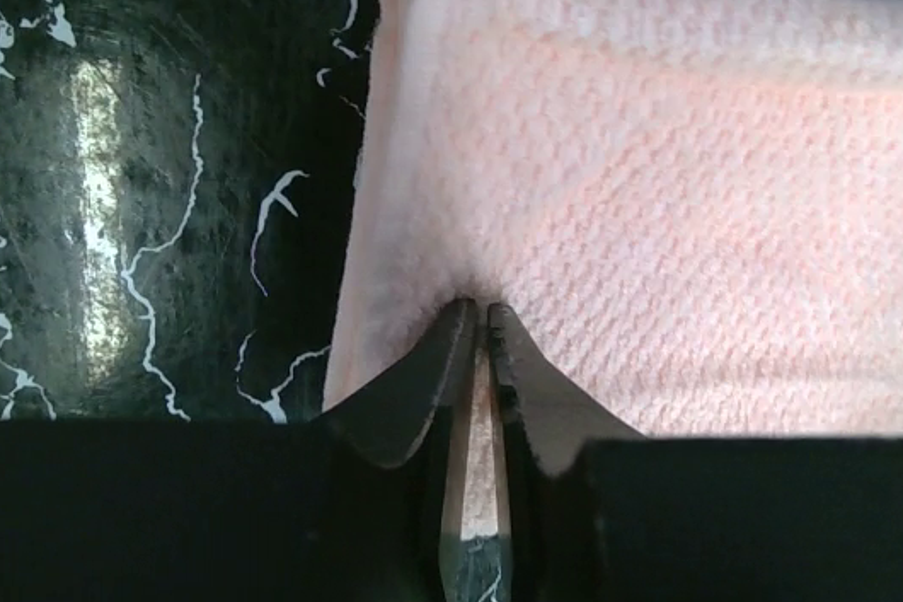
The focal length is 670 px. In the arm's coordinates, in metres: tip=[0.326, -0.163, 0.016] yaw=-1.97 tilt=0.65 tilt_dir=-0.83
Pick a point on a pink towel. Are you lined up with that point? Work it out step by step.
Pink towel: at (738, 188)
Spot straight below the gripper: (476, 324)
Offset right in the picture ≈ 0.063 m
Offset up in the picture ≈ 0.029 m
Picture right, in the arm's axes = (cos(yaw), sin(yaw)) = (cos(-1.97), sin(-1.97)) = (-0.389, -0.921)
Picture up, in the arm's axes = (-sin(yaw), cos(yaw)) = (0.921, -0.389)
Move = offset right * picture right + offset up * picture up = 0.063 * (-0.389, -0.921) + 0.029 * (0.921, -0.389) = (0.002, -0.069) m
Target = tip + move = (0.326, -0.163) + (0.002, -0.069) = (0.328, -0.232) m
Length of the move = sqrt(0.002^2 + (-0.069)^2) = 0.069 m
Lined up (within 0.02 m)? 0.069 >= 0.02, so no
